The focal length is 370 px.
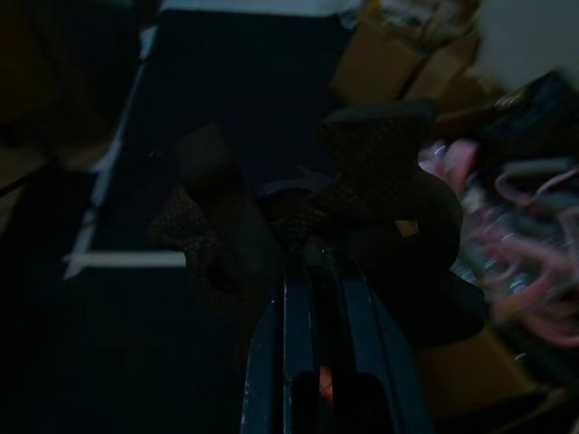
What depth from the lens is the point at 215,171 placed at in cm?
11.9

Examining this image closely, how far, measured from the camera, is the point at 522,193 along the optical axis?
59.9cm

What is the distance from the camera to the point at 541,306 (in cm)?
48.8

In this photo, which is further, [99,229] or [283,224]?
[99,229]

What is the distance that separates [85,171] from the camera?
3.303ft

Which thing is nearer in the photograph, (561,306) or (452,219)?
(452,219)

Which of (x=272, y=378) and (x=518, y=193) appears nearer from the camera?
(x=272, y=378)

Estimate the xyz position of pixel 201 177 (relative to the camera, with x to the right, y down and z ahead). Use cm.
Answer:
(-2.9, -1.1, 11.9)

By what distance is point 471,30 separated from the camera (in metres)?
1.015

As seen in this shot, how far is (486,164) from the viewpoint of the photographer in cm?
67.7

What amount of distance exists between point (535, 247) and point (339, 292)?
1.819 ft

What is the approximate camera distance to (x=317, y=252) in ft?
0.343

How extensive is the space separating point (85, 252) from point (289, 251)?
89.7 cm

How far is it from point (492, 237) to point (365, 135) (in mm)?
538

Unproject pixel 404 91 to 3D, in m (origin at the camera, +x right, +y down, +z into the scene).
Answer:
(0.310, -0.328, 0.998)

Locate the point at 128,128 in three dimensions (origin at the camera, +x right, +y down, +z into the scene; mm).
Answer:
(-499, -254, 1118)

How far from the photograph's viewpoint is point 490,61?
3.334 feet

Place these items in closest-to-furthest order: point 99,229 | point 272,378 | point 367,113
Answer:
1. point 272,378
2. point 367,113
3. point 99,229

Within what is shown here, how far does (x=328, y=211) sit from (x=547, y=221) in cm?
57.1

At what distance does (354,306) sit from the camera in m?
0.079

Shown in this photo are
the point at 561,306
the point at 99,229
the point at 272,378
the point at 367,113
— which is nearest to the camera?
the point at 272,378

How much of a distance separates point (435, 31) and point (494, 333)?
0.797 metres

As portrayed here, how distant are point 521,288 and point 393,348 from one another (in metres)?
0.521
